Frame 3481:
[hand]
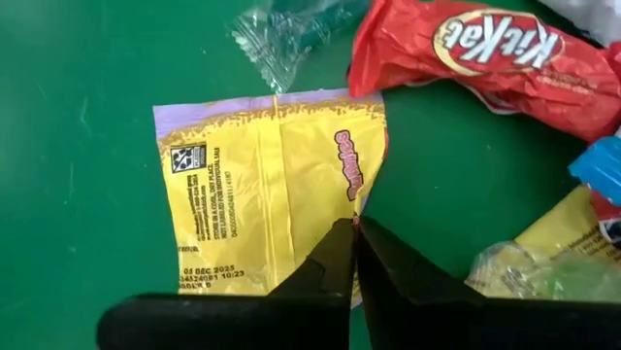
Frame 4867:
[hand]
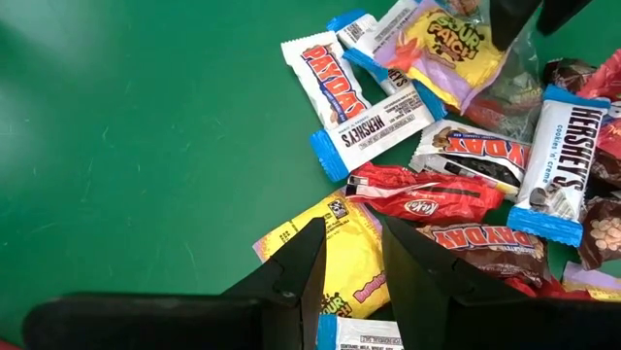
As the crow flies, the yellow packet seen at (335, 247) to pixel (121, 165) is 17.0 centimeters.
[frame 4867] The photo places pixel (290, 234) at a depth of 20.2 centimeters.
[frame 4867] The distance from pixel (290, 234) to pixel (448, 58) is 15.2 centimeters.
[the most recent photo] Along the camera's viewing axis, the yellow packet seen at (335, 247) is 19.4 centimeters out.
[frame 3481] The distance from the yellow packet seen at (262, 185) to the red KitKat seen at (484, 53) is 7.4 centimeters.
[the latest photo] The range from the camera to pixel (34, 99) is 25.6 centimeters.
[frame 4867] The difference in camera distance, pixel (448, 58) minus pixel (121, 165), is -3.2 centimeters.
